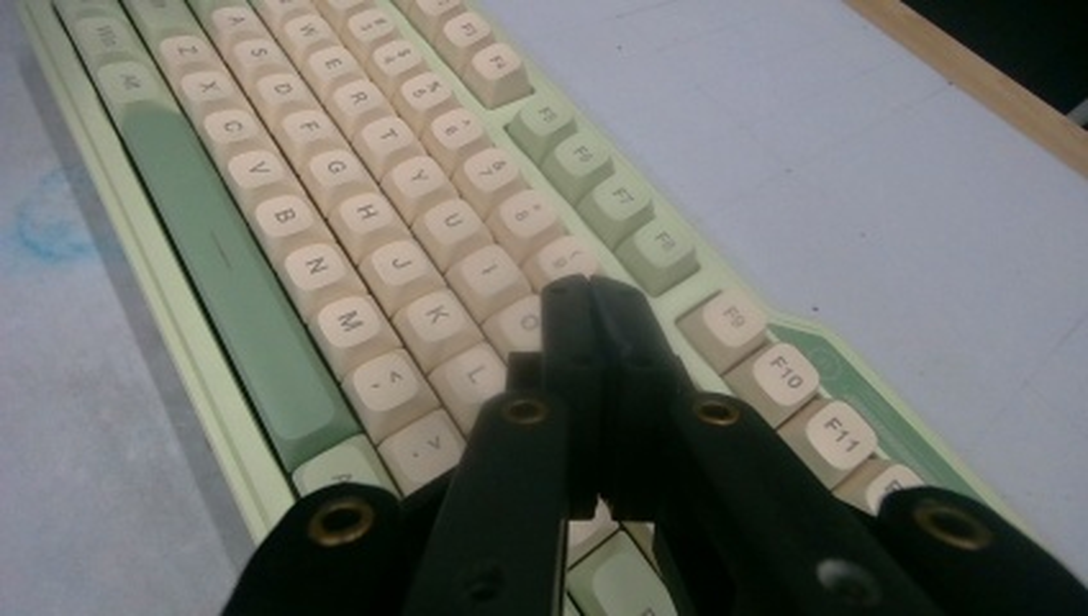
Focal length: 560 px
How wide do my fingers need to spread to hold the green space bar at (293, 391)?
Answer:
about 1.7 centimetres
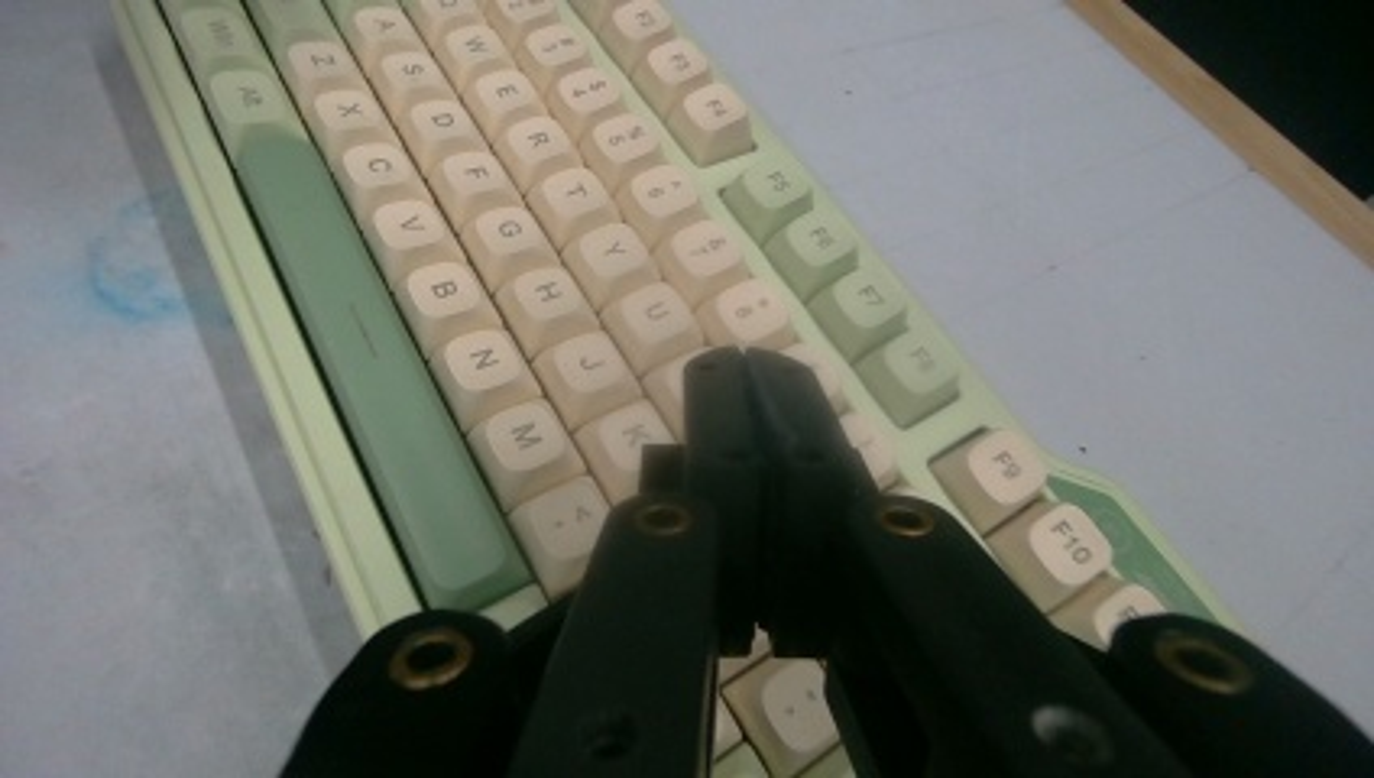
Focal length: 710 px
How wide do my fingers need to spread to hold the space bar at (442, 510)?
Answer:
about 1.7 centimetres
